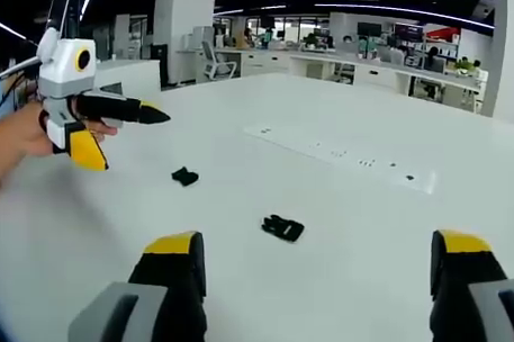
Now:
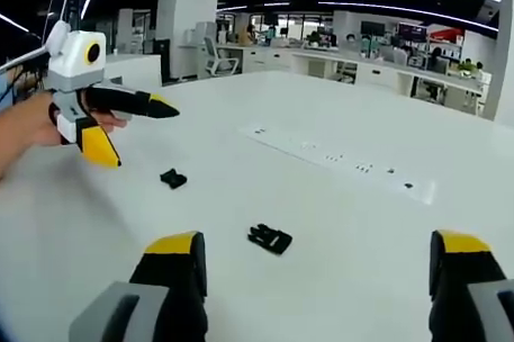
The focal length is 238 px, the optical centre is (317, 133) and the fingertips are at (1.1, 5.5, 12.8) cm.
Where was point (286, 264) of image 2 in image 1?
[287, 262]
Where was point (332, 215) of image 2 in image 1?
[339, 206]
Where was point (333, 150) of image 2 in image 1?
[337, 147]
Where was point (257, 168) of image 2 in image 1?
[264, 165]
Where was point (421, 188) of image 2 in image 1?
[422, 179]
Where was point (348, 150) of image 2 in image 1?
[351, 146]
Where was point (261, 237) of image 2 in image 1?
[274, 226]
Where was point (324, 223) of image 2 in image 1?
[332, 213]
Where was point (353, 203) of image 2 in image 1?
[359, 195]
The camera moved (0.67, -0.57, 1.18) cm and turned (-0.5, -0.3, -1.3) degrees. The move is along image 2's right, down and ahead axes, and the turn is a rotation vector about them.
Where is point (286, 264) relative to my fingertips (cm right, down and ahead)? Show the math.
Match in image 1: (287, 262)
Lens distortion: too large to triangulate
Estimated depth ≈ 14.8 cm
Right of the camera ≈ -2.2 cm
Down from the camera ≈ 9.3 cm
Offset = (right, down, depth) - fingertips = (-2.2, 9.3, 14.8) - (1.1, 5.5, 12.8) = (-3.3, 3.8, 2.0) cm
Between the fingers? no
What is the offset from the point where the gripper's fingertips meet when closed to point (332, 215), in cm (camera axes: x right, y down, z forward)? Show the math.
Match in image 1: (339, 206)
Lens distortion: too large to triangulate
Estimated depth ≈ 20.3 cm
Right of the camera ≈ 1.3 cm
Down from the camera ≈ 7.3 cm
Offset = (right, down, depth) - fingertips = (1.3, 7.3, 20.3) - (1.1, 5.5, 12.8) = (0.2, 1.8, 7.5) cm
Between the fingers? no
